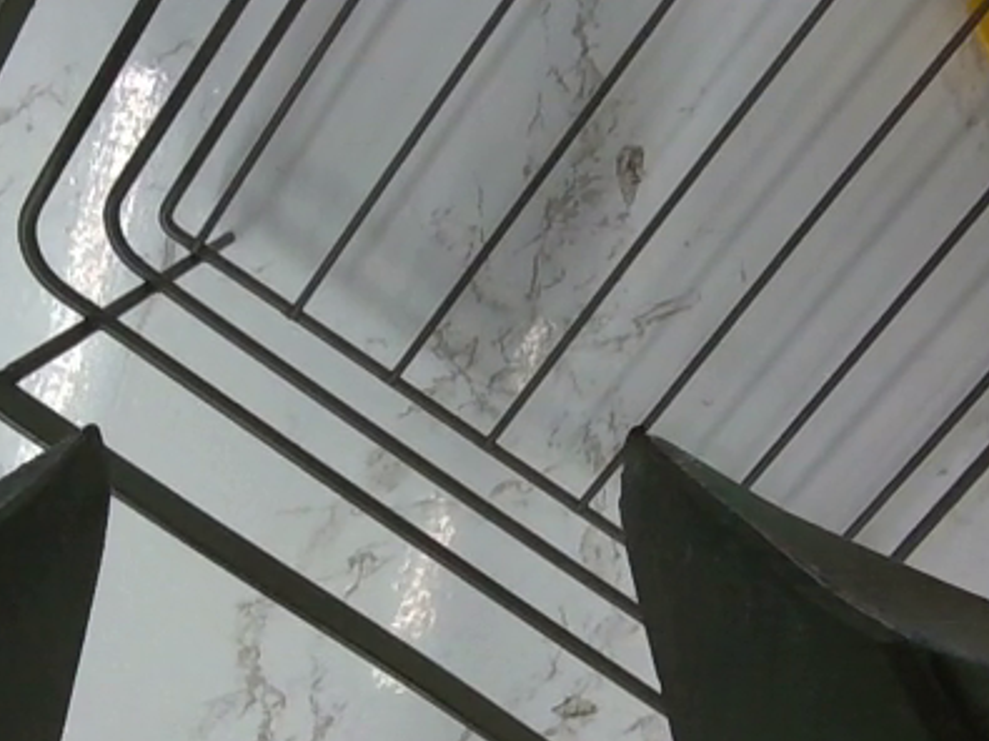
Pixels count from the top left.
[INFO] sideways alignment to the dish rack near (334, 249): left: 9 millimeters
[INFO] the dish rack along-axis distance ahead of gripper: 107 millimeters
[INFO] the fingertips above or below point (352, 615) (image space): above
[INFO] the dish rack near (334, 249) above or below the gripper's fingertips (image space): above
